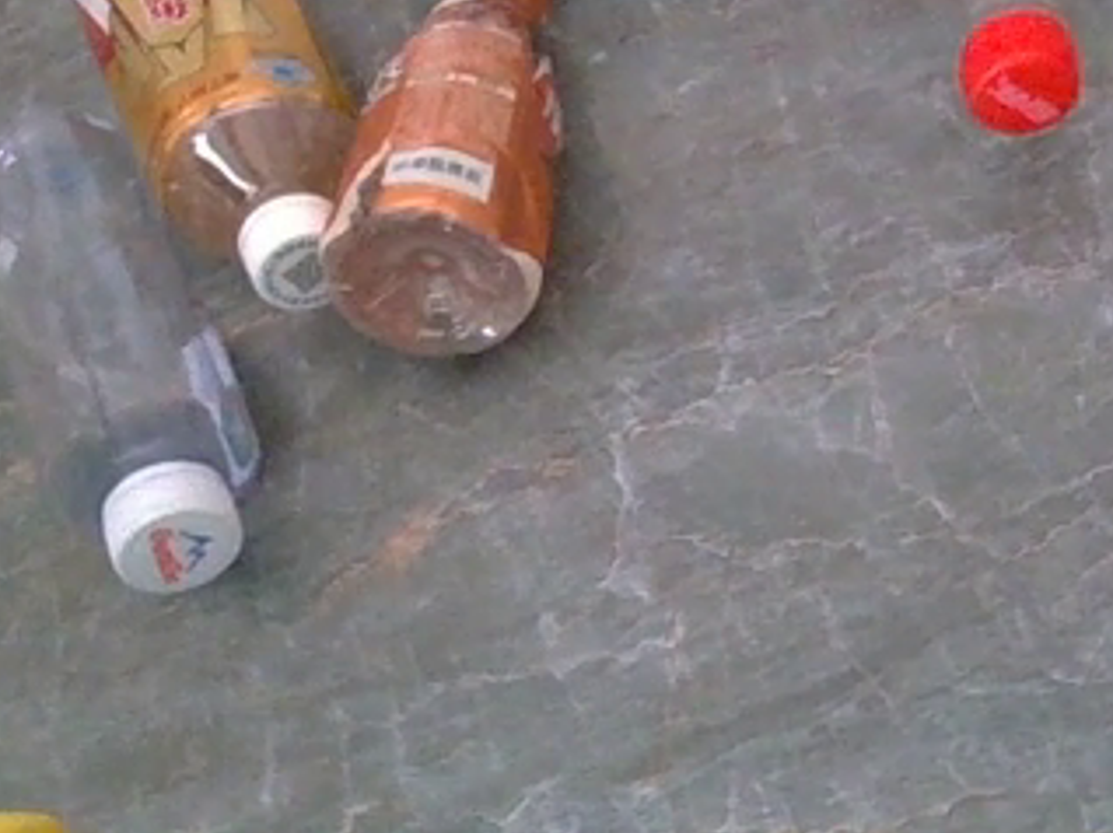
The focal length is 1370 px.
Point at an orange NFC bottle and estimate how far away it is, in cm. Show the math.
Position in the image: (435, 250)
Endpoints: (365, 110), (553, 167)
Size in pixels = √((553 - 365)² + (167 - 110)²) = 196 px
True size ≈ 5.3 cm
Distance = focal length × true size / size in pixels = 1370 × 5.3 / 196 = 37.0 cm
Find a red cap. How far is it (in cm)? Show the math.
Position in the image: (1016, 61)
Endpoints: (1020, 12), (1020, 134)
Size in pixels = 134 - 12 = 122 px
True size ≈ 3.1 cm
Distance = focal length × true size / size in pixels = 1370 × 3.1 / 122 = 34.8 cm
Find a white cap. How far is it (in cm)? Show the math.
Position in the image: (169, 516)
Endpoints: (151, 466), (191, 585)
Size in pixels = √((191 - 151)² + (585 - 466)²) = 126 px
True size ≈ 3.3 cm
Distance = focal length × true size / size in pixels = 1370 × 3.3 / 126 = 35.9 cm
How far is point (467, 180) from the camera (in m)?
0.350
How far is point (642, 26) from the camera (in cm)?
45.6
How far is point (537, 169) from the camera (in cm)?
37.7
